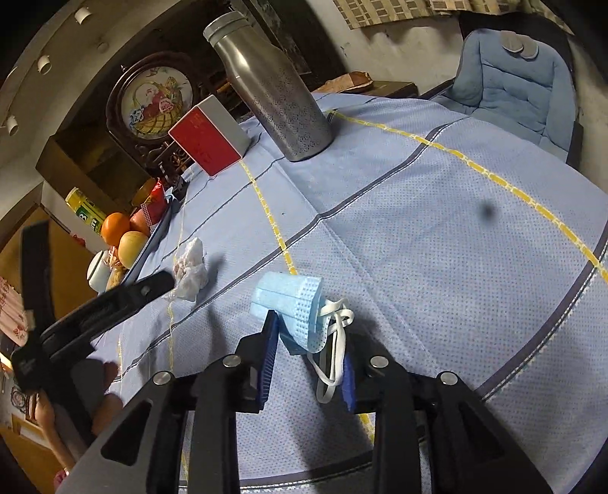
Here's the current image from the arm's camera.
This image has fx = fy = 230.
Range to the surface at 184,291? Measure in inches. 8.0 in
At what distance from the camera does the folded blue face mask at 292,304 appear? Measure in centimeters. 11.3 cm
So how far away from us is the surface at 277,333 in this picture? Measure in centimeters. 11.3 cm
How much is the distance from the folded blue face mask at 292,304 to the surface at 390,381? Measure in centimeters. 6.1 cm
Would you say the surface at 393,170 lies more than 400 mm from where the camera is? no
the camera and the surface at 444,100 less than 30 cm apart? no
